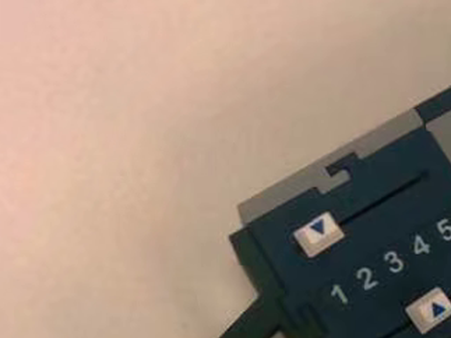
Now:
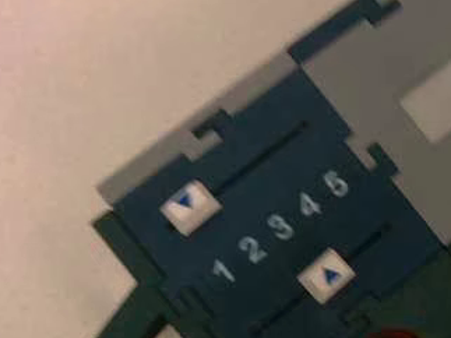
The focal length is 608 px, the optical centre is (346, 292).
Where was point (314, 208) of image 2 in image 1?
[424, 249]
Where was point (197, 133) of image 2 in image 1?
[330, 170]
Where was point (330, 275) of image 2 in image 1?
[437, 309]
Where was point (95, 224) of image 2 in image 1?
[231, 237]
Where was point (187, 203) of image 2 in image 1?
[319, 229]
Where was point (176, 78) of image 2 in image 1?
[295, 120]
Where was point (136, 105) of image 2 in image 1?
[256, 139]
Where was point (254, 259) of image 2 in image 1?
[367, 286]
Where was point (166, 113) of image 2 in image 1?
[282, 150]
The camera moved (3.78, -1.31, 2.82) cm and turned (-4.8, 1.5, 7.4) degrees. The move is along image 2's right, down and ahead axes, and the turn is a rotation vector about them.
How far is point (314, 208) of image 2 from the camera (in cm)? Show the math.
Same point in image 1: (424, 249)
Lens distortion: small
With the camera's turn undone = (424, 249) rotated by (4.8, -1.5, -7.4) degrees = (399, 189)
Disparity in x = 399 - 314 = 85 px
Pixels from centre = 399 - 346 = 53 px
Depth = (focal length * move right - pixels from centre * move ahead) / disparity = (608 * 3.78 - 53 * 2.82) / 85 = (2298.24 - 149.46) / 85 = 2148.78 / 85 = 25.3 cm
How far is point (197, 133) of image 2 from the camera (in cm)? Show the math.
Same point in image 1: (330, 170)
Lens distortion: small
With the camera's turn undone = (330, 170) rotated by (4.8, -1.5, -7.4) degrees = (294, 120)
Disparity in x = 294 - 197 = 97 px
Pixels from centre = 294 - 346 = -52 px
Depth = (focal length * move right - pixels from centre * move ahead) / disparity = (608 * 3.78 - (-52) * 2.82) / 97 = (2298.24 - (-146.64)) / 97 = 2444.88 / 97 = 25.2 cm
